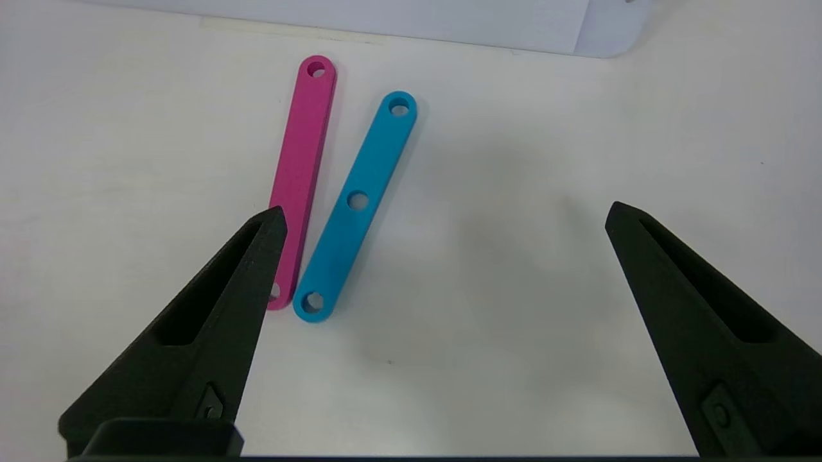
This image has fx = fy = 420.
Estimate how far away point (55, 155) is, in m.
0.215
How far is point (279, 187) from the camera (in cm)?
19.8
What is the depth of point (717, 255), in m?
0.189
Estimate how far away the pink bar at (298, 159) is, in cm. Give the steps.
Real size ≈ 12.9 cm
Opposite edges: (270, 309), (319, 56)
Apparent size = √((319 - 270)² + (309 - 56)²) = 258 px
Depth = focal length × real size / apparent size = 420 × 12.9 / 258 = 21.0 cm
